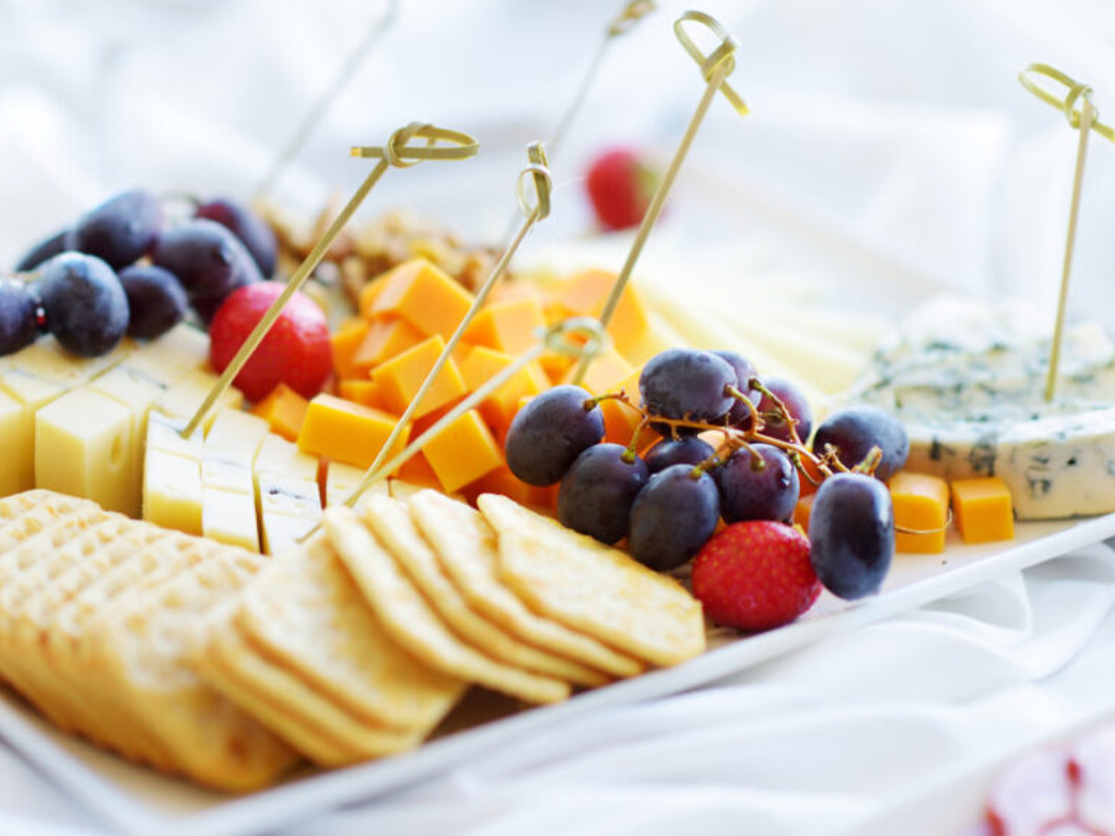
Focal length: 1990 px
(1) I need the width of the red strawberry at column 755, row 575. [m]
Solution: 0.02 metres
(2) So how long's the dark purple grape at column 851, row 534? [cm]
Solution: 2 centimetres
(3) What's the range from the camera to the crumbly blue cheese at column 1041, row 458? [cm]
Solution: 41 centimetres
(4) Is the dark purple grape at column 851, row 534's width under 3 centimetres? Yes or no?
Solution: yes
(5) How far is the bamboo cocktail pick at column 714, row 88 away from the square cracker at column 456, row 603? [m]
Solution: 0.12 metres
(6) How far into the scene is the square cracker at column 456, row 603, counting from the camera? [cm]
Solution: 34 centimetres
